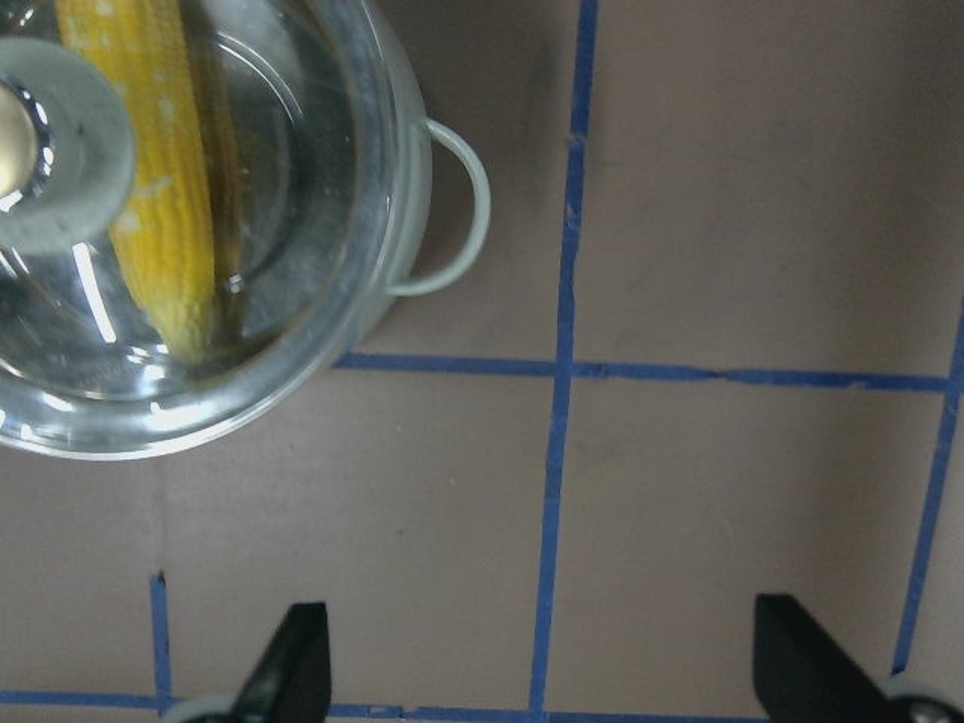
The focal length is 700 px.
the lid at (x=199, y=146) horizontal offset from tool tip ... 14.5 centimeters left
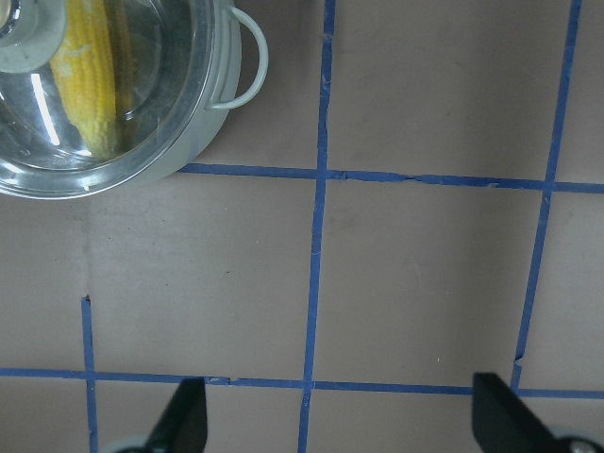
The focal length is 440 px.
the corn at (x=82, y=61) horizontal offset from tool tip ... 18.4 centimeters left
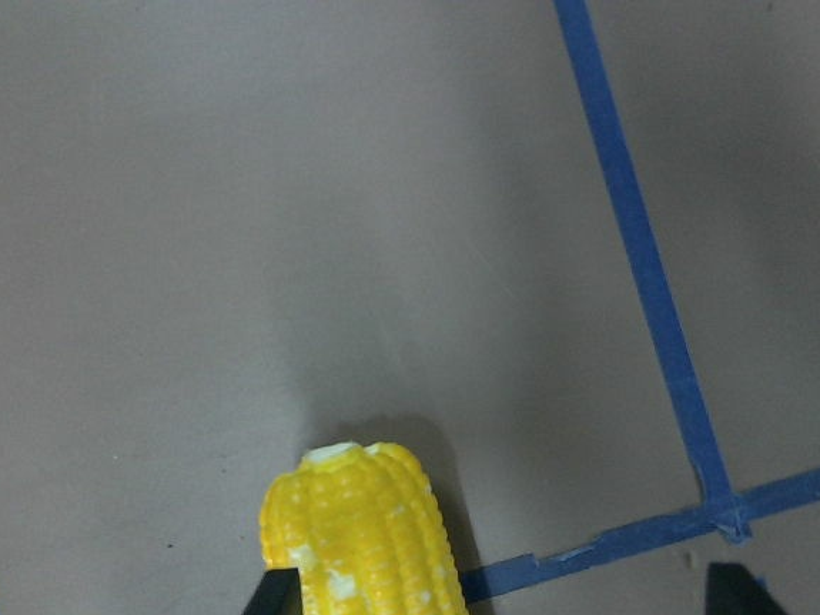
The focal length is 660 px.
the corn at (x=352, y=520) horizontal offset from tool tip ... 3.7 centimeters left
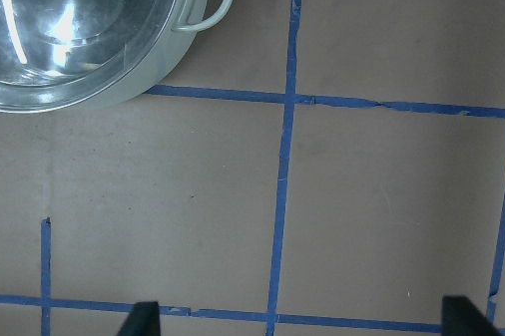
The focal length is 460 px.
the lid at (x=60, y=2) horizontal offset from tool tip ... 16.8 centimeters left
